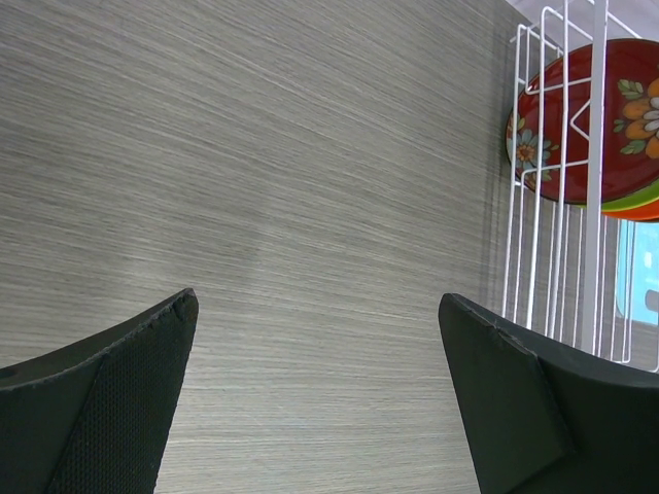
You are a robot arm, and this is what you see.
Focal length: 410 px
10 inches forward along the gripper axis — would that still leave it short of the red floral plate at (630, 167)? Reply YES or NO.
NO.
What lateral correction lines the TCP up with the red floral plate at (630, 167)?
10.7 inches right.
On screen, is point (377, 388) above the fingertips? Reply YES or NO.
NO.
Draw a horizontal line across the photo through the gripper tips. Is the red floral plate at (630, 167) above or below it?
Above.
